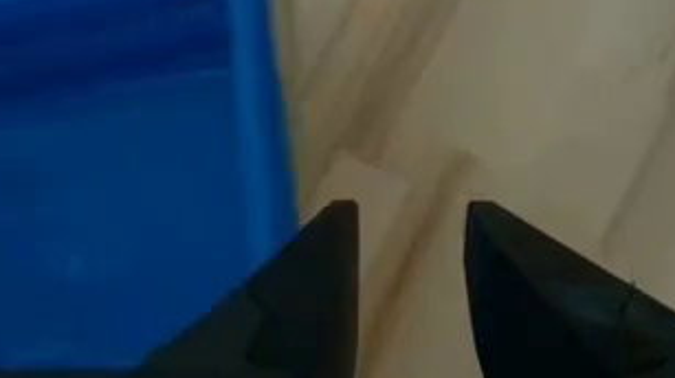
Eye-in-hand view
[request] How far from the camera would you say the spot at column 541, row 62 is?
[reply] About 34.4 cm.
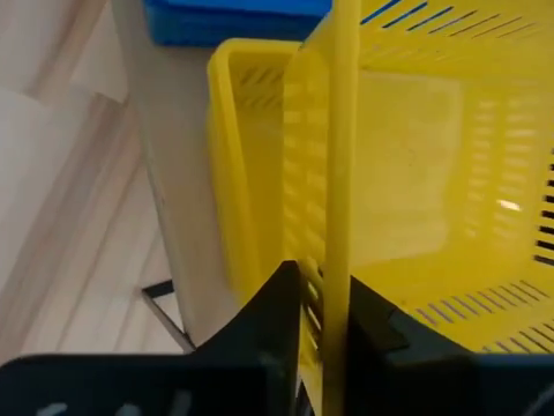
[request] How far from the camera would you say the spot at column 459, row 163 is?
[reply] About 20.5 cm.
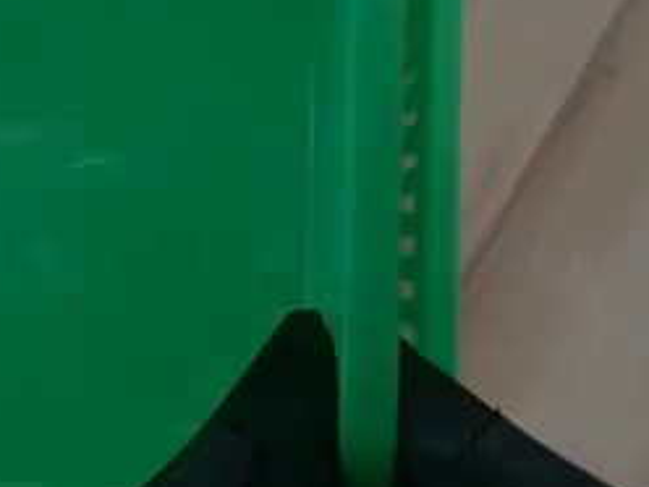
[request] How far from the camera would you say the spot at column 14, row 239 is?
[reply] About 20.6 cm.
